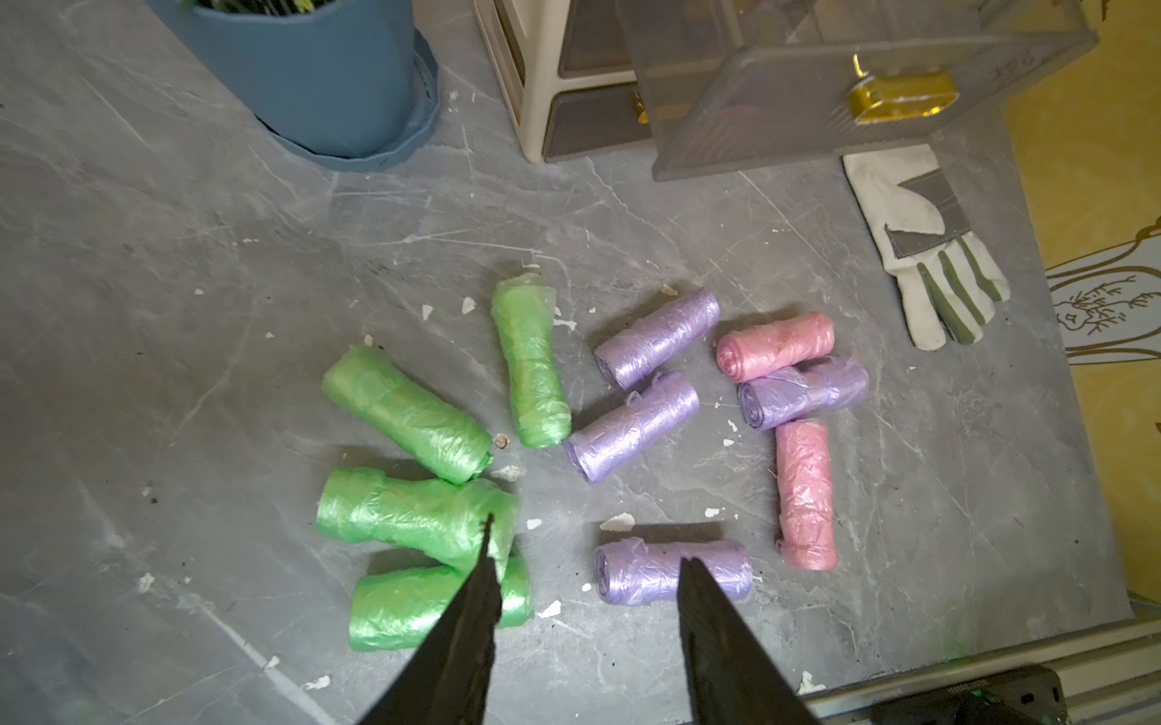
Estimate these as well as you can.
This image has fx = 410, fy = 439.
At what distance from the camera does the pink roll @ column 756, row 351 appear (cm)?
31.7
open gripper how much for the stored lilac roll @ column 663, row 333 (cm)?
3.4
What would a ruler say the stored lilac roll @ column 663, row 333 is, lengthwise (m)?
0.104
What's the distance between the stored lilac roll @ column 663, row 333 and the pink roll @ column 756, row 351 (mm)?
79
